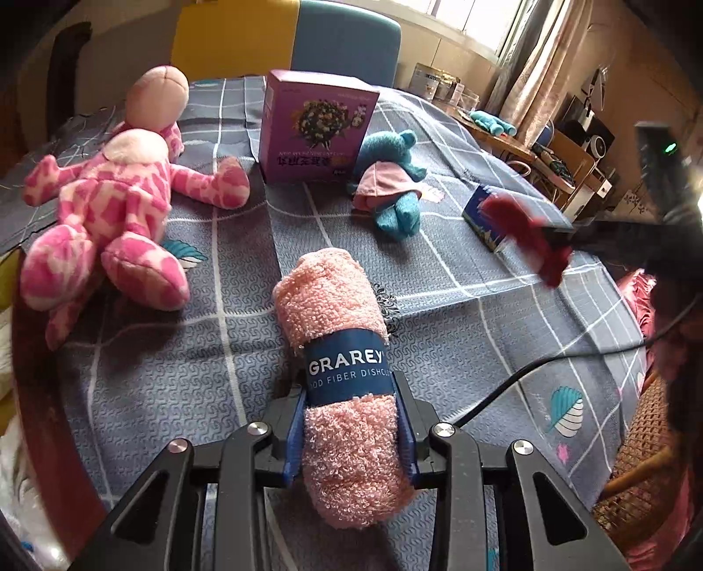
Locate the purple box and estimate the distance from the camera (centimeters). (314,131), 22.1 cm
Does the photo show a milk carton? no
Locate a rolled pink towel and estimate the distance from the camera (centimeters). (330,298), 11.4 cm
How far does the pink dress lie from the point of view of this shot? 24.5 cm
